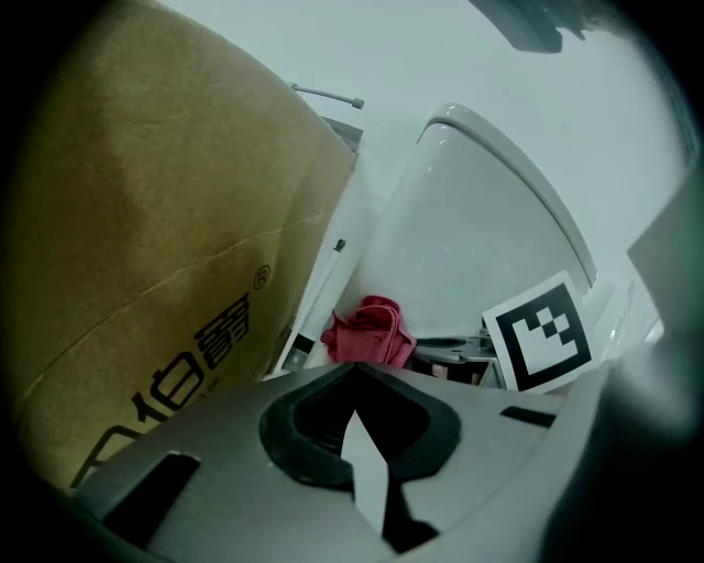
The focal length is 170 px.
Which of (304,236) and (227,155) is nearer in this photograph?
(227,155)

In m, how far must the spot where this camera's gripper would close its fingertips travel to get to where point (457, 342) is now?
0.106

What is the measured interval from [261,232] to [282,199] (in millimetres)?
39

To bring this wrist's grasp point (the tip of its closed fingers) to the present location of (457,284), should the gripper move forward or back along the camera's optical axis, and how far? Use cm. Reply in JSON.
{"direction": "forward", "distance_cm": 5.6}

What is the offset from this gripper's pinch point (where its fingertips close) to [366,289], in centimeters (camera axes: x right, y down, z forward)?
(0.9, -4.3, 8.3)

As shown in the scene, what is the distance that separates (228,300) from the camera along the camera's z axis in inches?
5.60

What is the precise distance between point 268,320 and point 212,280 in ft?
0.611

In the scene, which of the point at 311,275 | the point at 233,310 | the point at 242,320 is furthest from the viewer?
the point at 311,275

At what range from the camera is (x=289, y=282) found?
0.995 feet

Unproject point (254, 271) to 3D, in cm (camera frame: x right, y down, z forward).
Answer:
(-10.9, -1.1, 17.0)

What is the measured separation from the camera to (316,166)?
0.170 meters

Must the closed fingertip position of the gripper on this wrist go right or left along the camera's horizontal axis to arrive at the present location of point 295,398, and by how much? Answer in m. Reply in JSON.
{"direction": "left", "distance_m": 0.033}

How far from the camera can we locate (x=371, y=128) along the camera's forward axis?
10.53 inches

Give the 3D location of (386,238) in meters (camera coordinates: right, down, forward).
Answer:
(0.035, -0.043, 0.164)

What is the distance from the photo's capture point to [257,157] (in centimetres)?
8.9

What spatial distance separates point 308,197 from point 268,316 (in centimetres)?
20.4

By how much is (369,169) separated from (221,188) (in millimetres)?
313

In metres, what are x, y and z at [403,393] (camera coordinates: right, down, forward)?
(0.023, 0.052, 0.066)

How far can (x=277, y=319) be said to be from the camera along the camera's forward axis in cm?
32.5

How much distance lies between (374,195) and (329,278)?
9.26 inches

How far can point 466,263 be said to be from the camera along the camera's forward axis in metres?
0.154

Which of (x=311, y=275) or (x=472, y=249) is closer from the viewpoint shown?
(x=472, y=249)

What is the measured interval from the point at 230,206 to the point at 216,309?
9.6cm

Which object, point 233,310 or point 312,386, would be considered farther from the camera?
point 233,310

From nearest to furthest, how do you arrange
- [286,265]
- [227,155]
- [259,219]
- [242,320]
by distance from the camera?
[227,155] → [259,219] → [242,320] → [286,265]

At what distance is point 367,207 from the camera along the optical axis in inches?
13.69

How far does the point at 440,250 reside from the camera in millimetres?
155
